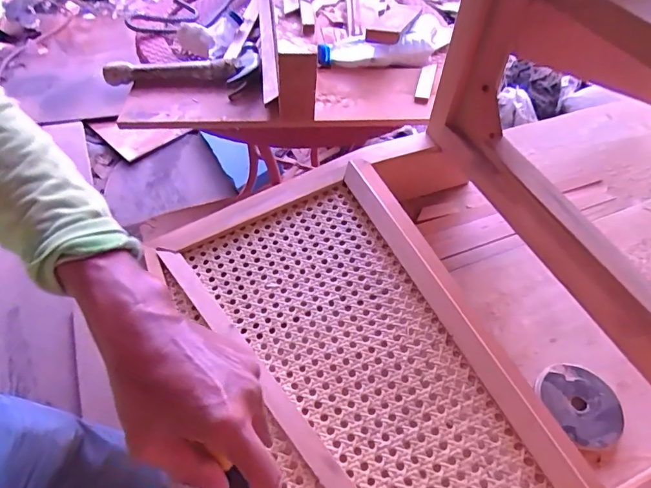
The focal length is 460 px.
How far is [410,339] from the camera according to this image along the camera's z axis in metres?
0.465

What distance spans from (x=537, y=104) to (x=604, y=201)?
1.515 metres

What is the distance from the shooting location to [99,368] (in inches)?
49.39

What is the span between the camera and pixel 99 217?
0.330 m

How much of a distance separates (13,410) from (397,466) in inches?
18.71

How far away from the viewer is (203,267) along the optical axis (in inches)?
21.65

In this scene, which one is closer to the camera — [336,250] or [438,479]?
[438,479]

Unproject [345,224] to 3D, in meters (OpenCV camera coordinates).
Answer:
(0.024, -0.024, 0.559)

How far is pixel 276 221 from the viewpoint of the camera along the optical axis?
57.1cm

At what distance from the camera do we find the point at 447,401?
1.400 feet

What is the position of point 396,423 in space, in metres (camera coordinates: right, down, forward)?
(0.065, 0.164, 0.422)

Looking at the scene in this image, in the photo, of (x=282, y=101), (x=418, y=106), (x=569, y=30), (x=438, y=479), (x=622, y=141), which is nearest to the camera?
(x=438, y=479)

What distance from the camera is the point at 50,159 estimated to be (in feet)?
1.109

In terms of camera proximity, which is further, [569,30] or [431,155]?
[431,155]

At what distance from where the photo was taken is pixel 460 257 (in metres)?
0.620

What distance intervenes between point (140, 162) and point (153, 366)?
142.3cm

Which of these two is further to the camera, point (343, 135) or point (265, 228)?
point (343, 135)

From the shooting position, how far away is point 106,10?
7.418 feet

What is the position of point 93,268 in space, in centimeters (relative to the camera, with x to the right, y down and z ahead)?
(-15.3, 1.6, 30.3)

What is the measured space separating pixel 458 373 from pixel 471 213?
1.025ft

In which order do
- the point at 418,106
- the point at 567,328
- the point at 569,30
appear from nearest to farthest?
the point at 569,30 → the point at 567,328 → the point at 418,106

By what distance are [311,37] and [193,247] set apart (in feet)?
1.009

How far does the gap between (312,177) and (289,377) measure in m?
0.269
